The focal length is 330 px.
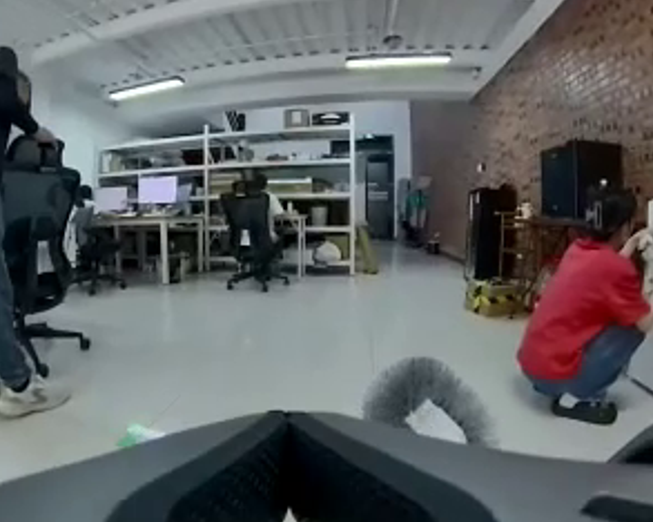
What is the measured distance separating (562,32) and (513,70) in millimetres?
1090

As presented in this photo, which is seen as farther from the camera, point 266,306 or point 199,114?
point 199,114

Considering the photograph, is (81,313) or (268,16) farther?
(268,16)

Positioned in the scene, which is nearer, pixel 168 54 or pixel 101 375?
pixel 101 375

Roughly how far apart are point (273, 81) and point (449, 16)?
2612 millimetres

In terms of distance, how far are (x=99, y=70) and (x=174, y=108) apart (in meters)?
1.318

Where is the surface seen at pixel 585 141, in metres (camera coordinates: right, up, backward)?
(1.656, 0.716, -1.844)

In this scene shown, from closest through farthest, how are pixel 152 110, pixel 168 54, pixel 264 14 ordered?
pixel 264 14 → pixel 168 54 → pixel 152 110

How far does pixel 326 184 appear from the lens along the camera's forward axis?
14.962ft

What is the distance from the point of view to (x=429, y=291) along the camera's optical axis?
11.752ft

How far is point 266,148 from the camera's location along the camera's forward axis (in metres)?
4.978

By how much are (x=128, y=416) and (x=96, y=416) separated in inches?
4.89

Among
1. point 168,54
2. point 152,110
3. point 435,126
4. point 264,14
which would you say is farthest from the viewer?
point 435,126

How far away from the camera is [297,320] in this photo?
2529 millimetres

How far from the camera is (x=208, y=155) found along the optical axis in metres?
4.430

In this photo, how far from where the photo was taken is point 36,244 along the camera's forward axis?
1.275 meters

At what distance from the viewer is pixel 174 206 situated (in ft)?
13.742

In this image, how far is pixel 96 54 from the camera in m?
3.369

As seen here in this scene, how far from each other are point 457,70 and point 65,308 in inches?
223.05

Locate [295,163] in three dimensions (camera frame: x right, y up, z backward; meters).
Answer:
(-0.396, 1.283, -4.347)

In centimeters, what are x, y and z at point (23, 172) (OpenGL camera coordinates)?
(-138.6, 39.5, -116.4)

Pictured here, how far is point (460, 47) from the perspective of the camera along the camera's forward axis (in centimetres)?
409.3

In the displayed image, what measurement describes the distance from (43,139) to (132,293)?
2247 millimetres
